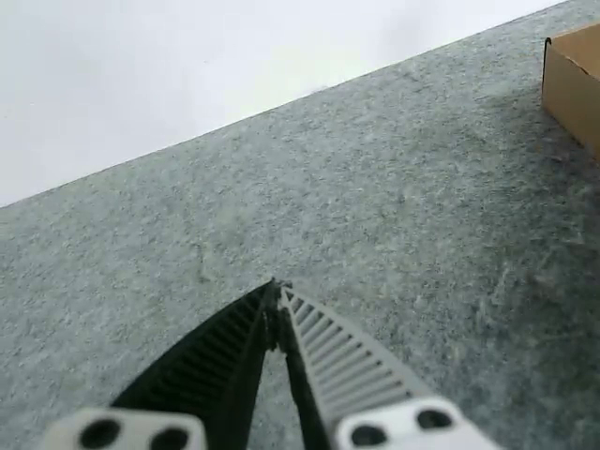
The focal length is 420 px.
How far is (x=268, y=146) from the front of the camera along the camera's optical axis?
0.36 m

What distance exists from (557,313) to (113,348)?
23.1 cm

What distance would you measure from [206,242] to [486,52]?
0.952 ft

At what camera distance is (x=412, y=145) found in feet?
1.00

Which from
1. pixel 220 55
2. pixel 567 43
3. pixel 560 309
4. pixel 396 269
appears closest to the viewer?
pixel 560 309

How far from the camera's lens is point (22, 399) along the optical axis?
0.777ft

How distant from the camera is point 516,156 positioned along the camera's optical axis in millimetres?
268

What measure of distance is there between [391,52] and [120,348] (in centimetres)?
33.7

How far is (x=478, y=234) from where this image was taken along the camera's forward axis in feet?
0.76

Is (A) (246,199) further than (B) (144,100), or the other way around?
(B) (144,100)

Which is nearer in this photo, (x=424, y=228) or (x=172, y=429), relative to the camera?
(x=172, y=429)

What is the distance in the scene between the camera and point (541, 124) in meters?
0.28

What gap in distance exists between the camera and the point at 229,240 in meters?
0.29

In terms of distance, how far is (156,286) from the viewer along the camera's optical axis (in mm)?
274

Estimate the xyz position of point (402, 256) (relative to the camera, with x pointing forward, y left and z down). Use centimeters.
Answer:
(23.6, -5.7, 1.7)

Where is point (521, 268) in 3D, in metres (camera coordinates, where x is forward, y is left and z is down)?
(0.209, -0.109, 0.021)

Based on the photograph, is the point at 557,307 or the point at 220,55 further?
the point at 220,55

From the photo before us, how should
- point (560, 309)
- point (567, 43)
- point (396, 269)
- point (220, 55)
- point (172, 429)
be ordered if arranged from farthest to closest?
point (220, 55) > point (567, 43) > point (396, 269) > point (560, 309) > point (172, 429)

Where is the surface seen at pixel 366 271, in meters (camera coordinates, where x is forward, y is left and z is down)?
(0.236, -0.037, 0.026)

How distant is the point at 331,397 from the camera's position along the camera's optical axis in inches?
3.31

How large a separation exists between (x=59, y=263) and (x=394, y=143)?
266 mm

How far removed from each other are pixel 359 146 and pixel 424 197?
0.262 feet

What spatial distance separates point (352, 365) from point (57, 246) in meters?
0.32
